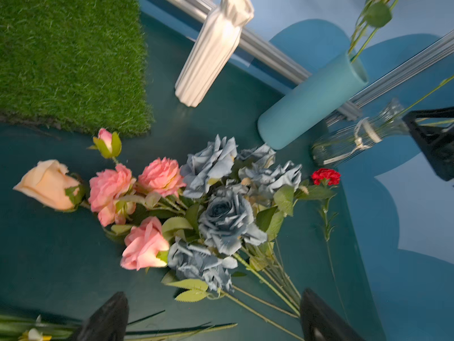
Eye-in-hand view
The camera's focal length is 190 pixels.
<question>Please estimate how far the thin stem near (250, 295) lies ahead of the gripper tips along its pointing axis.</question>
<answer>15.3 centimeters.</answer>
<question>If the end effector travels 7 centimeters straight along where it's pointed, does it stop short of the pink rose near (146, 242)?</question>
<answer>Yes.</answer>
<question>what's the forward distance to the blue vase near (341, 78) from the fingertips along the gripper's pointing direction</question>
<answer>30.7 centimeters.</answer>
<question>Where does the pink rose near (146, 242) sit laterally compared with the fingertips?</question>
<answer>Left: 7.7 centimeters.</answer>
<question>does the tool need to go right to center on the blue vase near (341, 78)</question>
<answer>Yes.</answer>
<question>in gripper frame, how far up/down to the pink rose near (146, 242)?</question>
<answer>Down: 6.6 centimeters.</answer>
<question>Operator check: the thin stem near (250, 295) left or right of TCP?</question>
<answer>Right.</answer>
